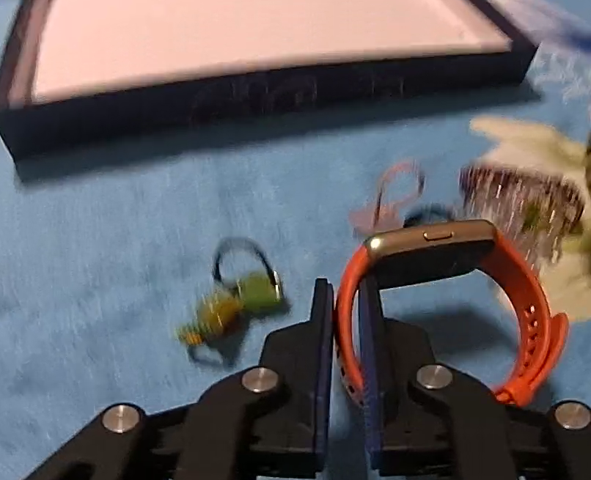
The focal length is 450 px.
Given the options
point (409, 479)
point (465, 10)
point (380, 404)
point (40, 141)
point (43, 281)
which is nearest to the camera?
point (380, 404)

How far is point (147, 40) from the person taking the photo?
0.236 metres

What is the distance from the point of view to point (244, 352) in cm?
14.6

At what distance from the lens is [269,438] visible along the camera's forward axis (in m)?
0.070

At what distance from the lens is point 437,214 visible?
0.612 ft

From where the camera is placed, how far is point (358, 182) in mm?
192

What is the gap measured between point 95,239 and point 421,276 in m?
0.119

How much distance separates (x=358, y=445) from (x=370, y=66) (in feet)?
0.566

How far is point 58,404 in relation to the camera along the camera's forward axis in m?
0.126

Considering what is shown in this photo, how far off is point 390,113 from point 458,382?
173 mm

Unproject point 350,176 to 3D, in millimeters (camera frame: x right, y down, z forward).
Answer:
(24, -27, 194)

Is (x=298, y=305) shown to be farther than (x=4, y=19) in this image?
No

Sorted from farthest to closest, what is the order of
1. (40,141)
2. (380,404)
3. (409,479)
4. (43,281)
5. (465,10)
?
(465,10), (40,141), (43,281), (409,479), (380,404)

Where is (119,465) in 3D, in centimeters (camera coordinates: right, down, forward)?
(-2.7, 3.5, 5.8)

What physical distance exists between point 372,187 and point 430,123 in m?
0.059

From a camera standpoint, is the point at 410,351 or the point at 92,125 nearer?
the point at 410,351

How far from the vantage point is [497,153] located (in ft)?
0.695

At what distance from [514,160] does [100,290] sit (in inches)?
7.87

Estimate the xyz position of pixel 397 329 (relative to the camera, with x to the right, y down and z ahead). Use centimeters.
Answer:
(2.1, 1.9, 9.3)

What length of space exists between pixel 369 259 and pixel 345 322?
0.76 inches

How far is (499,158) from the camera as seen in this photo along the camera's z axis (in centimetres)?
20.9

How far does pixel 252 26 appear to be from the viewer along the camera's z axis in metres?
0.253
